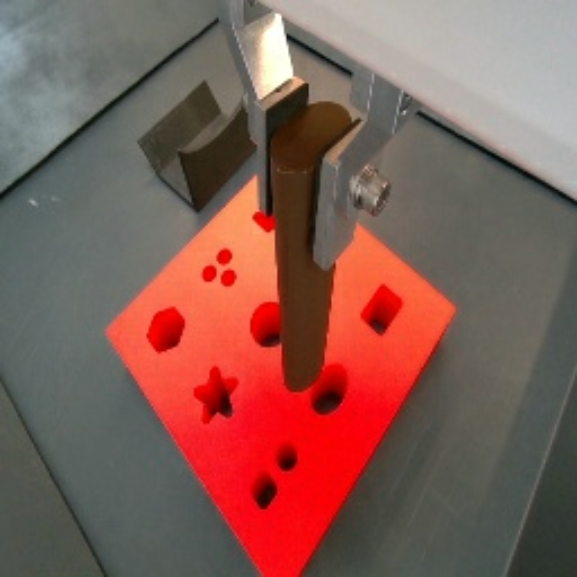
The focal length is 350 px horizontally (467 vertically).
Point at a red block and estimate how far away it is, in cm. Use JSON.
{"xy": [201, 341], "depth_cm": 31.5}
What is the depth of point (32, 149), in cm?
49.0
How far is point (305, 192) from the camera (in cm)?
12.4
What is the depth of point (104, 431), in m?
0.34
